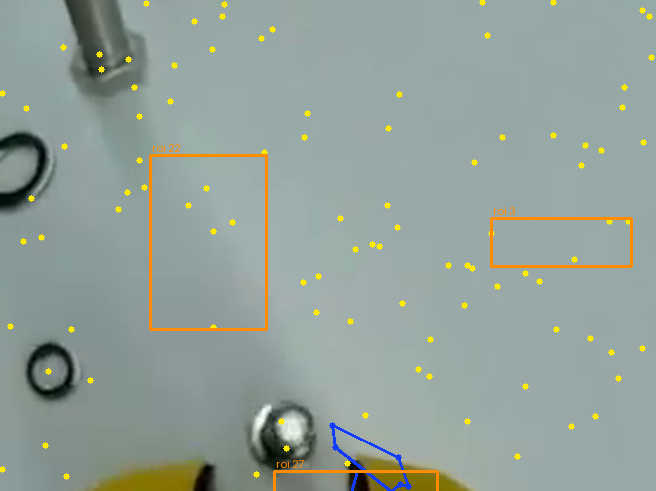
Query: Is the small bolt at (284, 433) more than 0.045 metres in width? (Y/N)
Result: N
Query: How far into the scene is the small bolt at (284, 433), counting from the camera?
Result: 0.140 metres
